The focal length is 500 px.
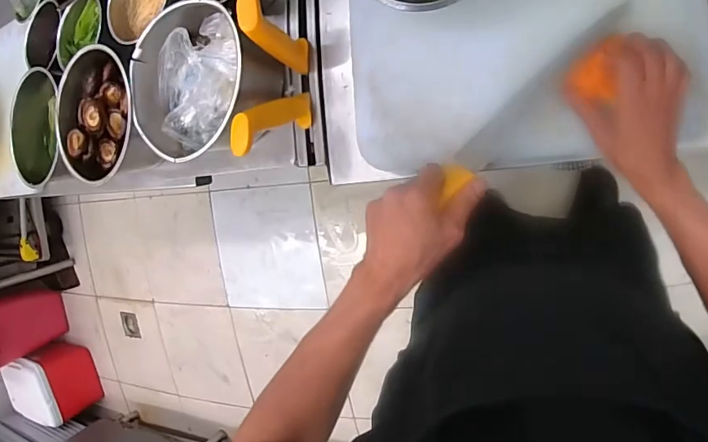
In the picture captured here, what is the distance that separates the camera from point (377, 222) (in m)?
0.458

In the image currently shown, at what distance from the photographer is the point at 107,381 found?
2088 millimetres

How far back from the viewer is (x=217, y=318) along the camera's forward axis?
1.784 m

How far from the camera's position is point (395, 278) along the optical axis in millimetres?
443

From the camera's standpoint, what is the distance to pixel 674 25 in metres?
0.406

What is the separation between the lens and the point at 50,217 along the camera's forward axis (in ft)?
6.338

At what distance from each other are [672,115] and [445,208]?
0.231 metres

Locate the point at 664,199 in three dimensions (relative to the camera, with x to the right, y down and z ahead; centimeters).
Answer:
(27.6, -1.4, 38.6)

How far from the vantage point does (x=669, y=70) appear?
365 millimetres

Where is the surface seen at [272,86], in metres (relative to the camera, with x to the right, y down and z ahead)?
(-0.101, -0.153, 0.571)

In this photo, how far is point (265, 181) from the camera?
1.579 m

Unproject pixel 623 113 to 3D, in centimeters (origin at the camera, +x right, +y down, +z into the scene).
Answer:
(24.5, -9.7, 40.2)

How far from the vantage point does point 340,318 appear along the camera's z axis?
43.2 centimetres
